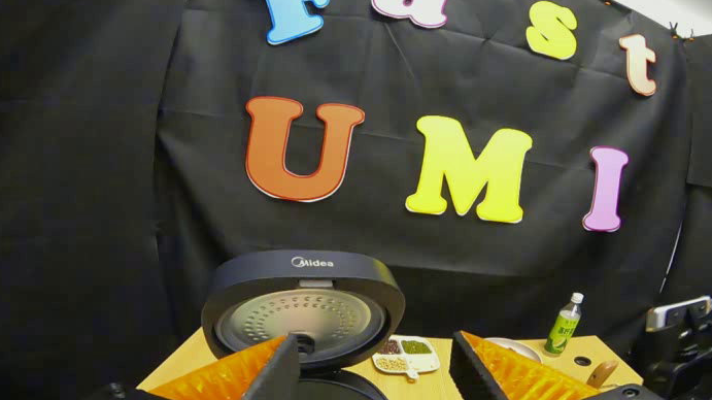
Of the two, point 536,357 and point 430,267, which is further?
point 430,267

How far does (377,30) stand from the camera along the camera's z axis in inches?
32.11

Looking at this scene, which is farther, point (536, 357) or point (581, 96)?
point (581, 96)

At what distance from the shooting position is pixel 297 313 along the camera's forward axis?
34.1 cm

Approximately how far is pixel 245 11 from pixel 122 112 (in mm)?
493

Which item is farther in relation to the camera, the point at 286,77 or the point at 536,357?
the point at 286,77

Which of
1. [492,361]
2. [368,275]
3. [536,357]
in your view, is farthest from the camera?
[536,357]

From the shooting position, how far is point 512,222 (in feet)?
2.83

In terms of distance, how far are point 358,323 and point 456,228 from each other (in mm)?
572

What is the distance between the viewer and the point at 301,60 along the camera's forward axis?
837 mm

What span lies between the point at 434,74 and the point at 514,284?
28.51 inches

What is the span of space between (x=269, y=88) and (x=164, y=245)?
60.6 cm

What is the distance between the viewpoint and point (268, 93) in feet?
2.78

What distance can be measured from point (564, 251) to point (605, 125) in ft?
1.54

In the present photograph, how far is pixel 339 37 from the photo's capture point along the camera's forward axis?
2.705ft

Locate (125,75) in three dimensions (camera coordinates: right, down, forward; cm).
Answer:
(-62.5, -36.8, 65.8)

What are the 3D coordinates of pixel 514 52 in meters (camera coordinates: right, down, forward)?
(0.455, -0.501, 0.799)

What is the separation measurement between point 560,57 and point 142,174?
4.236 ft

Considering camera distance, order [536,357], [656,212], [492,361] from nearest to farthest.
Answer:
[492,361], [536,357], [656,212]

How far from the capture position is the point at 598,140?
791 millimetres

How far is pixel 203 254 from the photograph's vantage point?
88.5 cm

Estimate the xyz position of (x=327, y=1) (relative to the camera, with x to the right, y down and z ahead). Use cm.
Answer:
(-10.2, -66.0, 80.5)

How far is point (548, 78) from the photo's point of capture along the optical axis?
0.80 metres
